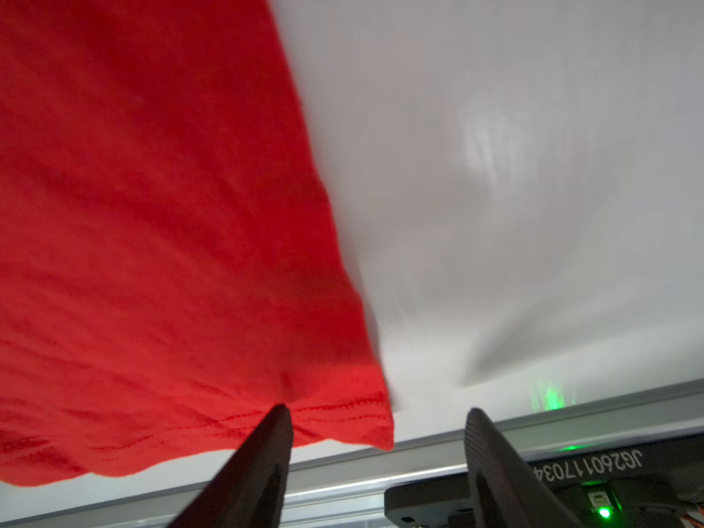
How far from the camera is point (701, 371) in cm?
9.8

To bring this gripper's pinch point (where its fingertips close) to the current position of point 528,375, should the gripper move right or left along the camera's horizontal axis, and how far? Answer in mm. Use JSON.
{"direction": "right", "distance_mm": 55}

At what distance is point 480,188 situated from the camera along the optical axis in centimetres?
6.0

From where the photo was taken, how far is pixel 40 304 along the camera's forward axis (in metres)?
0.08

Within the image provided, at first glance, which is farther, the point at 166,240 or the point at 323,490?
the point at 323,490

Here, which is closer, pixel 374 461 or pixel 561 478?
pixel 561 478

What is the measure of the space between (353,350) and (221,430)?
0.07 meters

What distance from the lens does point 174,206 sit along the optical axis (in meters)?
0.06

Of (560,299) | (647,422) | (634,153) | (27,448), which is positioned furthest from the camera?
(27,448)

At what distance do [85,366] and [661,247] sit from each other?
0.17 m

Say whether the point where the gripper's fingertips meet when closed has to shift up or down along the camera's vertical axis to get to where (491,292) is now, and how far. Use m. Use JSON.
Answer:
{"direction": "up", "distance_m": 0.042}

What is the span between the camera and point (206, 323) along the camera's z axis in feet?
0.29

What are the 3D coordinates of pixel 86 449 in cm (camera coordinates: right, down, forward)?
(-11.1, 7.2, 13.4)

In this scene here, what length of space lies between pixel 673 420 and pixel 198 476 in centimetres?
16.7

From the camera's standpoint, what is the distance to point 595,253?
6.9 cm

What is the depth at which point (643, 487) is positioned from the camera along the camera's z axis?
0.12 metres

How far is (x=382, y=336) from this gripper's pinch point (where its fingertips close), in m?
0.03

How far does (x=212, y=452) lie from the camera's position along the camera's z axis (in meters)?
0.14

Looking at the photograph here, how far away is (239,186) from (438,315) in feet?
0.20

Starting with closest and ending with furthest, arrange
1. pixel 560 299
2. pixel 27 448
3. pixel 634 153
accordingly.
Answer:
pixel 634 153
pixel 560 299
pixel 27 448

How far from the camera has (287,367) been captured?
0.10 meters

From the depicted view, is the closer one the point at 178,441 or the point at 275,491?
the point at 275,491

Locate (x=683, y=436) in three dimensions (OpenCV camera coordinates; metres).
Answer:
(0.138, 0.067, 0.115)

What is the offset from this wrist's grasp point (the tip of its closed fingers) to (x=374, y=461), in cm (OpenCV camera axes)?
(0.4, 4.2, 5.2)

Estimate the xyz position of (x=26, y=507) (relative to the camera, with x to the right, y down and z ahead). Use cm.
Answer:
(-18.6, 13.0, 18.7)

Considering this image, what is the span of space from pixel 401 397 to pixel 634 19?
0.356 ft

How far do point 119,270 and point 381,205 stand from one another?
65 mm
